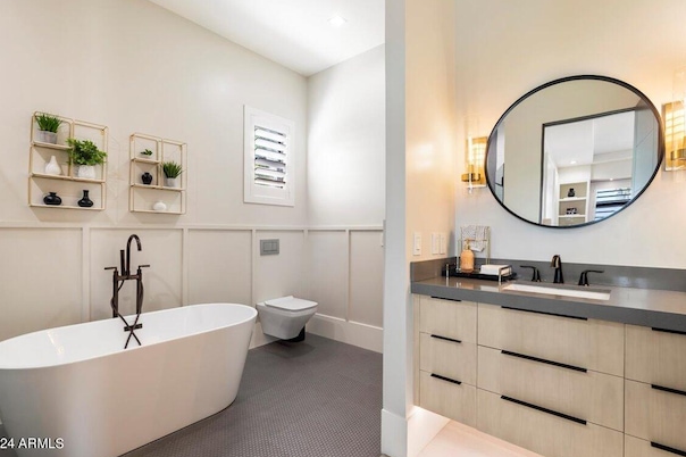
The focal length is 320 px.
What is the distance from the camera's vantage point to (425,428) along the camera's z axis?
191 cm

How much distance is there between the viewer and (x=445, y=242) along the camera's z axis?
2.17m

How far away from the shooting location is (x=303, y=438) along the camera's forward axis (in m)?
1.95

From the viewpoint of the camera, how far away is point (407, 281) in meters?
1.82

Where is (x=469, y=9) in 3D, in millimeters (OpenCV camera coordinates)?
(875, -1511, 2211)

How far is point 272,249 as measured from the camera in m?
3.66

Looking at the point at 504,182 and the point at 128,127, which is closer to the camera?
the point at 504,182

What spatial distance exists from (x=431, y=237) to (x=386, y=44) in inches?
45.6

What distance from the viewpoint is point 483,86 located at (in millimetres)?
2162

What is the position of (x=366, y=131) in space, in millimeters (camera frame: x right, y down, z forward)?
(249, -1035, 3437)

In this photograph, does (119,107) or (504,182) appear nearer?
(504,182)

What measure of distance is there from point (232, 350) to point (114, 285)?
1060 millimetres

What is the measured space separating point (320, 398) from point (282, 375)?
513 mm

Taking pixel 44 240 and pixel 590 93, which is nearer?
pixel 590 93

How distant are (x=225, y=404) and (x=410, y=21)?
270 cm

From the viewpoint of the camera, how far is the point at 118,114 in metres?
2.59

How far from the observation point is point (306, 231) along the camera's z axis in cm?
404

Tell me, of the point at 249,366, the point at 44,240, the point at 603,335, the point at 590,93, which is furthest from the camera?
the point at 249,366

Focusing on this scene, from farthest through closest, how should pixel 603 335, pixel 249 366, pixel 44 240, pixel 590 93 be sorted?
pixel 249 366 > pixel 44 240 > pixel 590 93 > pixel 603 335

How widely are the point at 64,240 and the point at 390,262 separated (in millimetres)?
2298

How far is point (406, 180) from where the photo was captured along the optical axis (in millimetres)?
1792

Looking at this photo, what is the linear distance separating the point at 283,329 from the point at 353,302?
0.80 meters

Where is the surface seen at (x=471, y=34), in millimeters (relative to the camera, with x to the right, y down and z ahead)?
(886, -1331, 2202)
